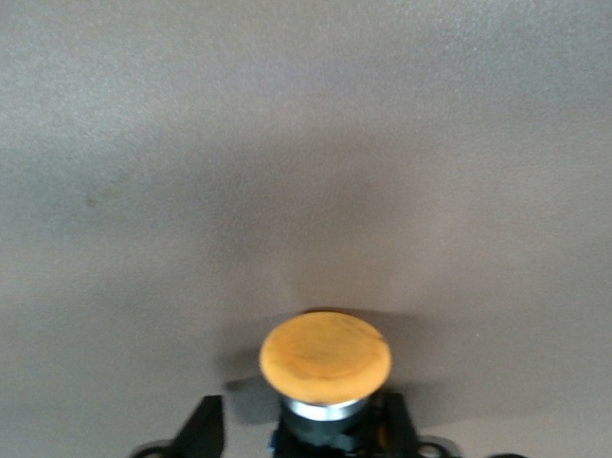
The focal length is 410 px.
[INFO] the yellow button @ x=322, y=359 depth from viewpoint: 4.6 inches
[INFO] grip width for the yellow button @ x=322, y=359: 1.5 inches
